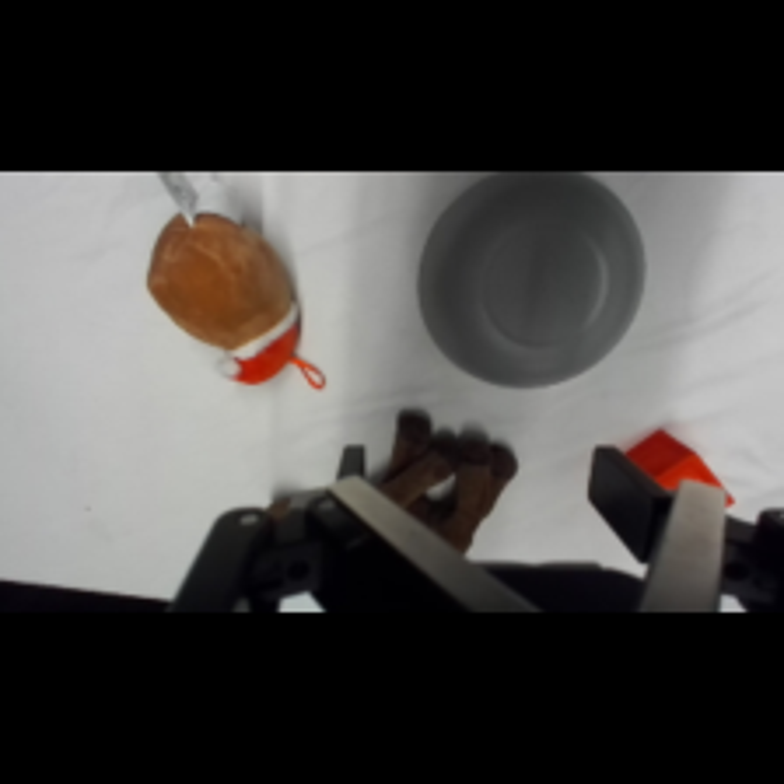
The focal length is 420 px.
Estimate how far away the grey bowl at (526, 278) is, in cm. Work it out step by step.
Physical size ≈ 16.0 cm
Opposite edges: (421, 280), (642, 280)
Size in the image = 642 - 421 = 221 px
Distance = focal length * physical size / size in the image = 420 * 16.0 / 221 = 30.4 cm
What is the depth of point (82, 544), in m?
0.453
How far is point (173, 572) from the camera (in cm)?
45.6
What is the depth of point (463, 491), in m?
0.370
